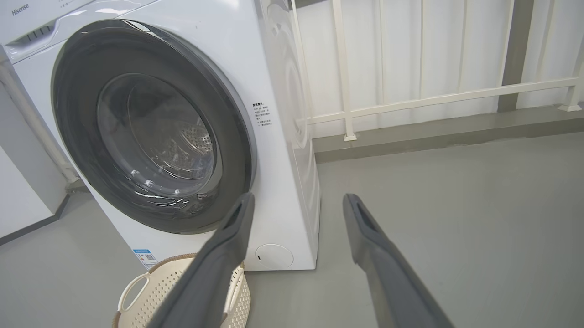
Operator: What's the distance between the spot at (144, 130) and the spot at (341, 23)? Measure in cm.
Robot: 94 cm
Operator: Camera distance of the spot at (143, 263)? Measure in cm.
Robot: 73 cm
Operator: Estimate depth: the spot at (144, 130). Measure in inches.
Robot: 21 in
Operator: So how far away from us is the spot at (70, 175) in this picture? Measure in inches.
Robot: 59 in
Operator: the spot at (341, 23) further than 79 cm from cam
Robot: yes
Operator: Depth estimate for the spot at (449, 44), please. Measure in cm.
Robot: 103 cm
